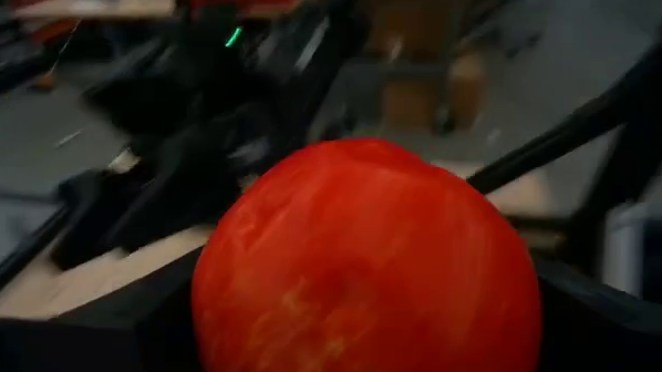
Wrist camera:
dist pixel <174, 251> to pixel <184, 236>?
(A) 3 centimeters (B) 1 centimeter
(A) 3 centimeters

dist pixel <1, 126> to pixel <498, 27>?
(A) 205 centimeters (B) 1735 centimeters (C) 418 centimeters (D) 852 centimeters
(C) 418 centimeters

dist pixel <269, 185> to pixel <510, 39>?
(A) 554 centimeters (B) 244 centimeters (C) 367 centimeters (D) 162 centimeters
(C) 367 centimeters

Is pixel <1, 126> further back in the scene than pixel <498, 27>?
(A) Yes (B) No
(B) No

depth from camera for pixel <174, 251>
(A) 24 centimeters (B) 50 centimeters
(B) 50 centimeters

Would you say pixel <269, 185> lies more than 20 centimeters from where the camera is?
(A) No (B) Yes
(A) No

